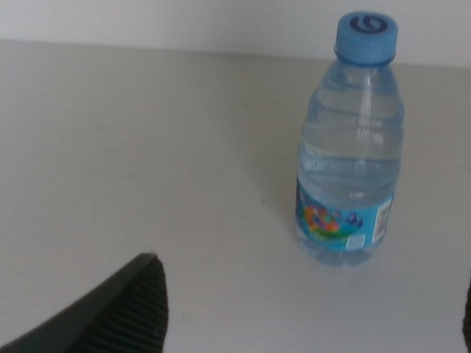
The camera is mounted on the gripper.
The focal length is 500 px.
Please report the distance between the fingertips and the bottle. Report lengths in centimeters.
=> roughly 16.5 cm
